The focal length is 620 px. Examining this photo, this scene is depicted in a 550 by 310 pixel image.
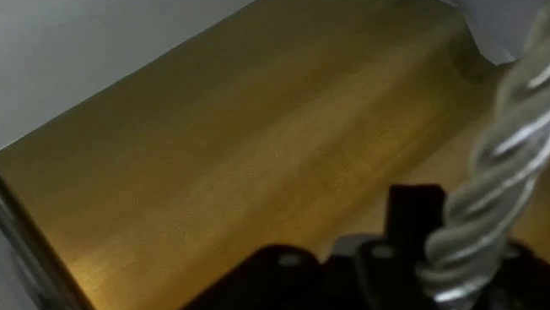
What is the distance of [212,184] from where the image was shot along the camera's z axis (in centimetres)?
111.7

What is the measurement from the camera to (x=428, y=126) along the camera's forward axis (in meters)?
1.26

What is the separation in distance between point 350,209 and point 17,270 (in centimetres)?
97.2

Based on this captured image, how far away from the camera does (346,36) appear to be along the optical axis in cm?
133.9

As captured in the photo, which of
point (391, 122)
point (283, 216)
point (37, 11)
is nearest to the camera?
point (283, 216)

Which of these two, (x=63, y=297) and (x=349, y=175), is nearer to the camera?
(x=63, y=297)

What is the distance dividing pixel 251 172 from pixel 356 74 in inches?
12.87

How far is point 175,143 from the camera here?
114.6 cm

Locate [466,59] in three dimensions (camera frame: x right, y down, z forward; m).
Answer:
(0.425, -0.212, 1.360)

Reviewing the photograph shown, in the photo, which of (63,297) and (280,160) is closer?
(63,297)

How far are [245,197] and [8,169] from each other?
1.333 ft

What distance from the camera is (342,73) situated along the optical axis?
1.29m

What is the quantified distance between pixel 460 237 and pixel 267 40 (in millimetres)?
1211

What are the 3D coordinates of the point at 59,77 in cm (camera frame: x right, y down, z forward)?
(-48.1, -17.4, 140.6)

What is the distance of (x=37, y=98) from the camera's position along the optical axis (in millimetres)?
1370

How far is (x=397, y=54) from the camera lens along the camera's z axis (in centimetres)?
133.0

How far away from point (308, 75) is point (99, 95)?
0.41m

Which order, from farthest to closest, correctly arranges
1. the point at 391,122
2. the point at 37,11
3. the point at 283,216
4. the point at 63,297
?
the point at 37,11 → the point at 391,122 → the point at 283,216 → the point at 63,297

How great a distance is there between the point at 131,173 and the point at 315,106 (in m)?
0.38

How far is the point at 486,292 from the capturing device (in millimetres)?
120

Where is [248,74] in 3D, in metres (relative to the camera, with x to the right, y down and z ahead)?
(-0.053, -0.161, 1.250)

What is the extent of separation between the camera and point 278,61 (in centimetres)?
127.8
